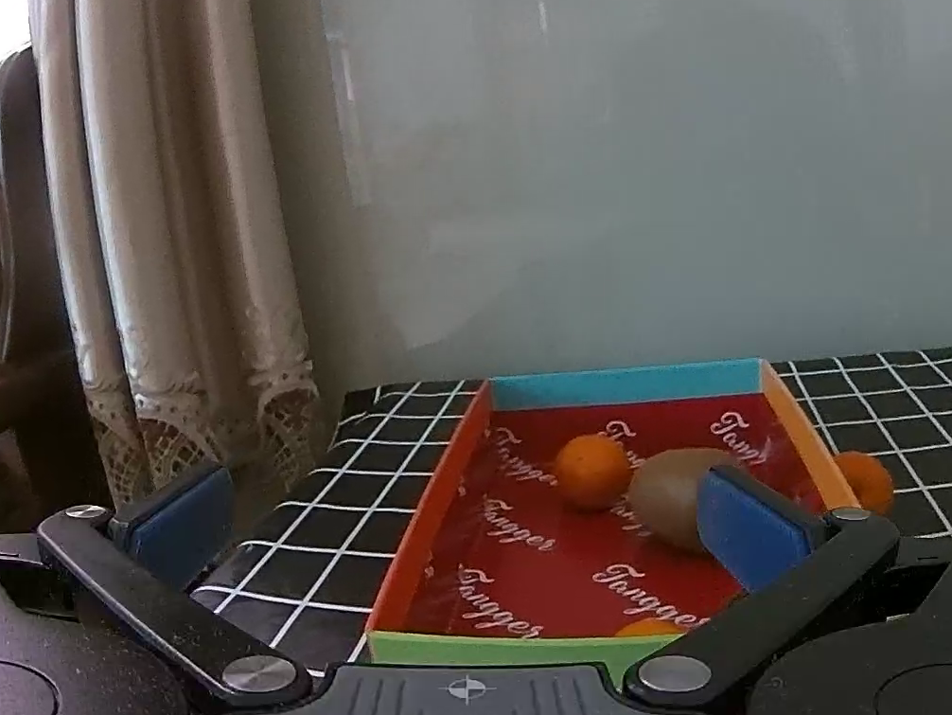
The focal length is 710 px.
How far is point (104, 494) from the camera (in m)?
0.613
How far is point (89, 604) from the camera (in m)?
0.075
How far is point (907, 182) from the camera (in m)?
0.507
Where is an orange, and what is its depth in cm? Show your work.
Pixel: (591, 467)
Opposite edges: (591, 435), (591, 509)
Apparent size = 509 − 435 = 74 px
Actual size ≈ 3.9 cm
Distance from the camera = focal length × actual size / apparent size = 710 × 3.9 / 74 = 37.4 cm
